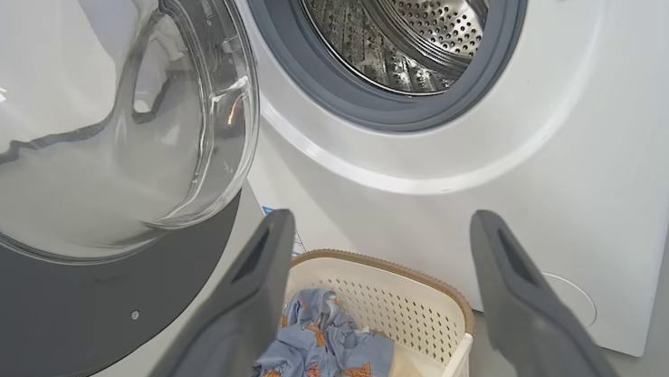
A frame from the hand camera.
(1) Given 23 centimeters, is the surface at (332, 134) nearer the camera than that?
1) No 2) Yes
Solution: 1)
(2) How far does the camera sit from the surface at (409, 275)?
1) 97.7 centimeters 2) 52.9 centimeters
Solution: 2)
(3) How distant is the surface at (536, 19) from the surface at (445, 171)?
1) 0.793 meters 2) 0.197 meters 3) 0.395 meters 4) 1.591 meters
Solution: 2)
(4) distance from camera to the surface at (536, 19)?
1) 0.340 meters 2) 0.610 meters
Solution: 1)
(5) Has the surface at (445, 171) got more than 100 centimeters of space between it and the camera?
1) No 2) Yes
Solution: 1)
